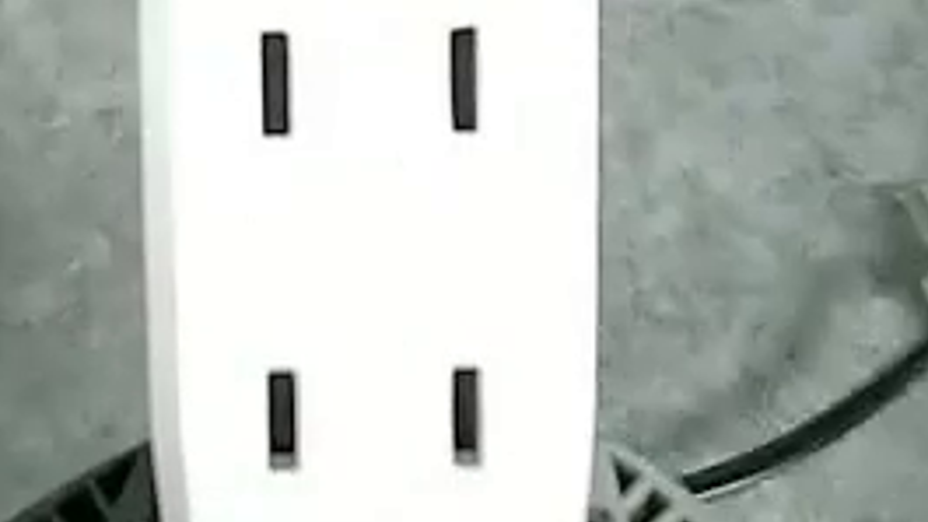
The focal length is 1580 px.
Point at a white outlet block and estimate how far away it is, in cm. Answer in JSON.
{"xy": [369, 345], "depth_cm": 11.2}
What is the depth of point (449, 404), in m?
0.112
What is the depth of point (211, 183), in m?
0.110
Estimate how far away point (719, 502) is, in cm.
26.4
